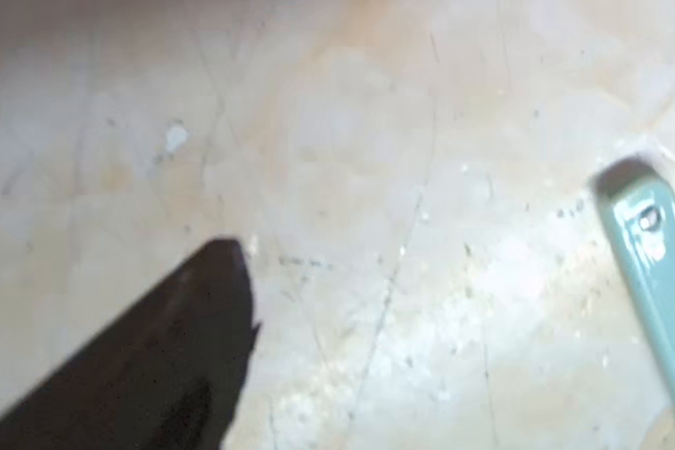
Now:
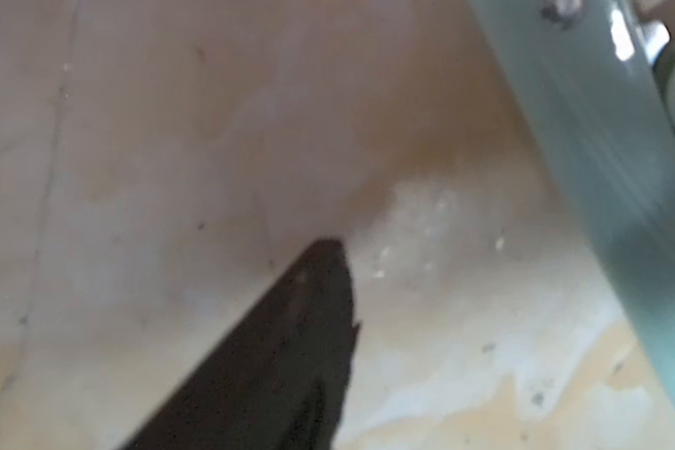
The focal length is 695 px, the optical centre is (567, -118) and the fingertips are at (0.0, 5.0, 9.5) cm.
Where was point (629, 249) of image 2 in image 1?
out of view
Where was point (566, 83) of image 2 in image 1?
[647, 259]
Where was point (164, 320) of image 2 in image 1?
[426, 414]
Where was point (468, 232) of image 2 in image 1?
[589, 353]
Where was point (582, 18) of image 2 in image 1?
[655, 224]
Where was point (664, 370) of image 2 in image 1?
out of view
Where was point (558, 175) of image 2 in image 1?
[642, 313]
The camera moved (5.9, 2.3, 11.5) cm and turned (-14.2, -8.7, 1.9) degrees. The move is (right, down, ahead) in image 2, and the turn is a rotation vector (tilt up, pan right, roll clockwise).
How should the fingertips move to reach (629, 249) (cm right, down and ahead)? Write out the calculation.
Match in image 1: out of view, so can't triangulate
Estimated depth ≈ 10.5 cm
Right of the camera ≈ 0.9 cm
Down from the camera ≈ 5.2 cm
Offset = (right, down, depth) − fingertips = (0.9, 5.2, 10.5) − (0.0, 5.0, 9.5) = (0.9, 0.2, 1.0) cm
Between the fingers? maybe
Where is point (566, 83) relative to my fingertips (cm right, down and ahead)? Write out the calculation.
Match in image 1: (647, 259)
Lens distortion: small
With the camera's turn undone = (647, 259) rotated by (14.2, 8.7, -1.9) degrees = (753, 62)
Shift in x = 753 − 566 = 187 px
Pixels from centre = 753 − 567 = 186 px
Depth = (focal length × move right − pixels from centre × move ahead) / shift = (695 × 5.9 − 186 × 11.5) / 187 = (4100.5 − 2139) / 187 = 1961.5 / 187 = 10.5 cm
Right of the camera ≈ 0.0 cm
Down from the camera ≈ 2.8 cm
Offset = (right, down, depth) − fingertips = (0.0, 2.8, 10.5) − (0.0, 5.0, 9.5) = (0.0, -2.2, 1.0) cm
Between the fingers? no
